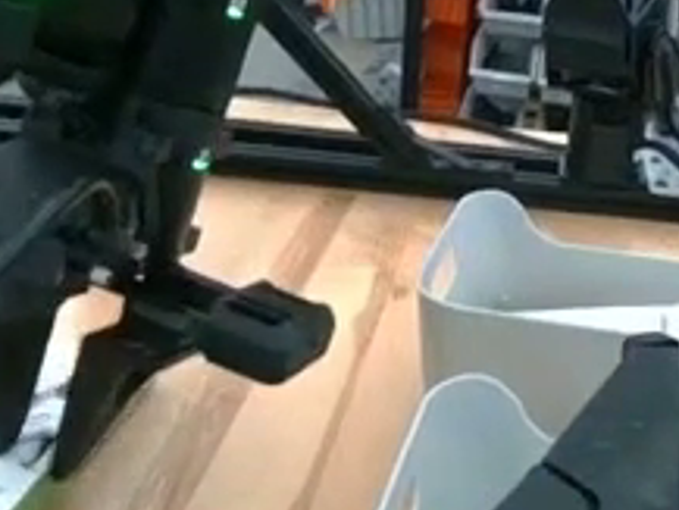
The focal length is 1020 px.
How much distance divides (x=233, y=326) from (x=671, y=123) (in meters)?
0.440

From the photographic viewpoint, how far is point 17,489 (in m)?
0.410

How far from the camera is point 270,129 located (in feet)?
2.587

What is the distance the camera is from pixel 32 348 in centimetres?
41.7

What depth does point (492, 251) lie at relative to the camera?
0.510 meters

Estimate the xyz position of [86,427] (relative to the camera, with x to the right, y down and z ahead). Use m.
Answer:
(-0.090, 0.063, 0.410)

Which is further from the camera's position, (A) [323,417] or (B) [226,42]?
(A) [323,417]

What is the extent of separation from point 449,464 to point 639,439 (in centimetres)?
28.1

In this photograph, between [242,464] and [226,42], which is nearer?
[226,42]

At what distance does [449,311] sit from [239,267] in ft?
0.772

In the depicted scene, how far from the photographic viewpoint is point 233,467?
0.445m

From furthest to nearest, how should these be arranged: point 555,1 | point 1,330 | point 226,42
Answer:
1. point 555,1
2. point 1,330
3. point 226,42

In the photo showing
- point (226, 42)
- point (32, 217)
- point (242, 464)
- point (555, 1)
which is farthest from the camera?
point (555, 1)

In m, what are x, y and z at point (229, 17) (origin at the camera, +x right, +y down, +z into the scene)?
(-0.036, -0.084, 0.370)

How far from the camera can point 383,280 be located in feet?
1.978

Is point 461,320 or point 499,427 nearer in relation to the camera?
point 499,427

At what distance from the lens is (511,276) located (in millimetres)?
514

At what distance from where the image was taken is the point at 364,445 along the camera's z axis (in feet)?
1.499

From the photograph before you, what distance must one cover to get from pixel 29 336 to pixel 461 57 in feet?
7.448

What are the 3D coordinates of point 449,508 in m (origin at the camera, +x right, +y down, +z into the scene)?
(0.039, 0.088, 0.357)

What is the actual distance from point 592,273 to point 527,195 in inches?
8.29

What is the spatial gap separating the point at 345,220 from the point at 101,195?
0.333m

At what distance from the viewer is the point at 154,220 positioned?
1.262 ft
